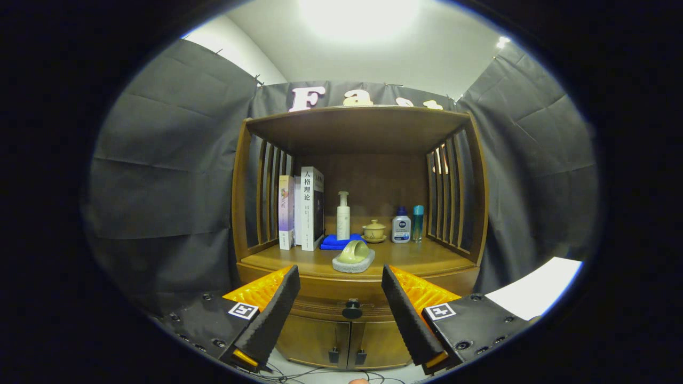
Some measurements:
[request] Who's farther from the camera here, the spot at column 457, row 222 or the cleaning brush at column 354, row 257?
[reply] The spot at column 457, row 222
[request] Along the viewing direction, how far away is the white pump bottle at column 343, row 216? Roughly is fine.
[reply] 544 mm
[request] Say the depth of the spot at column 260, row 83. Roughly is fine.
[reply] 1119 mm
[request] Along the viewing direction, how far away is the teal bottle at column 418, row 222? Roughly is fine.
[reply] 539 mm
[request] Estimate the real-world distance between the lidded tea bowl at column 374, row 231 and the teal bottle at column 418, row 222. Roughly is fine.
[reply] 151 mm
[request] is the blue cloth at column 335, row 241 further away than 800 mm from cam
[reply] No
